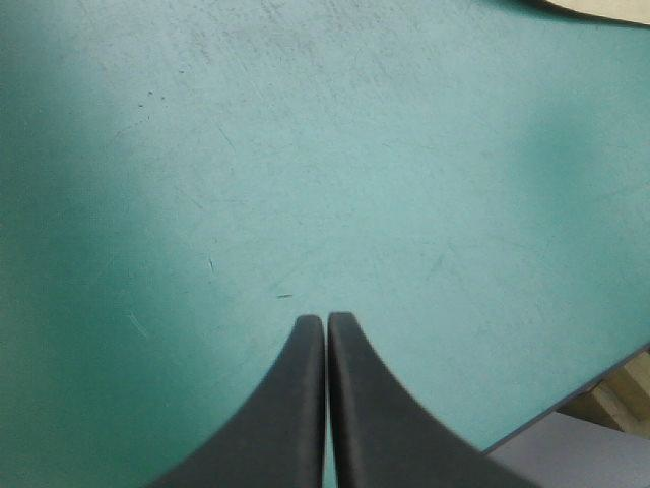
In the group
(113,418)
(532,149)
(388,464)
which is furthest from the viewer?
(532,149)

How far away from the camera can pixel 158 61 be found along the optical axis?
1.272 feet

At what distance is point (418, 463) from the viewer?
0.062 m

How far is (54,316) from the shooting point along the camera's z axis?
29.8 centimetres

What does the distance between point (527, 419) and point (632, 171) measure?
0.680 feet

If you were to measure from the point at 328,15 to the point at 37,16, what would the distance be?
23.0 cm

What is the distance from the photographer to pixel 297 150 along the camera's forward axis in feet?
1.190

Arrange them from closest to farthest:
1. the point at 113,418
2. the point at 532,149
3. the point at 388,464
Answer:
the point at 388,464 → the point at 113,418 → the point at 532,149

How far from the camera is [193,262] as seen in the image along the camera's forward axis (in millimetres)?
320

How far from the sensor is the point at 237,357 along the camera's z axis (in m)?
0.297

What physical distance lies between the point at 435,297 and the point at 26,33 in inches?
14.23

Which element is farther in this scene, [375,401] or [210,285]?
[210,285]

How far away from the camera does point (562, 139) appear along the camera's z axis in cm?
38.8

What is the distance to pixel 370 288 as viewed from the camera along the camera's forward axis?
12.69 inches

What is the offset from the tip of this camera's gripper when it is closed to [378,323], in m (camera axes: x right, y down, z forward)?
(0.034, 0.034, 0.193)

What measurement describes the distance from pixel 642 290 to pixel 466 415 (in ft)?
0.501

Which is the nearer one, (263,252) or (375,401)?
(375,401)

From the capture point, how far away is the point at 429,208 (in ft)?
1.153

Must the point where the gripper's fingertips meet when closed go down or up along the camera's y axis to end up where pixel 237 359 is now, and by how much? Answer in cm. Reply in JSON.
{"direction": "down", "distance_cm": 5.1}

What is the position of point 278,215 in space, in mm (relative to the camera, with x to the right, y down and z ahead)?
(-29, -3, 339)

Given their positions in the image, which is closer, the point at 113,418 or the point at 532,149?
the point at 113,418

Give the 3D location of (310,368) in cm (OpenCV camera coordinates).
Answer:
(-0.2, 2.7, 9.0)

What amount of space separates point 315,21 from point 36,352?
1.036 ft

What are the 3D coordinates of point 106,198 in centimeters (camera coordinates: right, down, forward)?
(-14.2, -1.3, 33.4)

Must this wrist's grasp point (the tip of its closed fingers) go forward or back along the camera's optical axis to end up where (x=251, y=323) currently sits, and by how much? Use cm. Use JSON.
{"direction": "forward", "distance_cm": 18.6}

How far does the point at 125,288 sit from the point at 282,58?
212 mm

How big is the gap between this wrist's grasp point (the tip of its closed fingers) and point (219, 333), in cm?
19.6
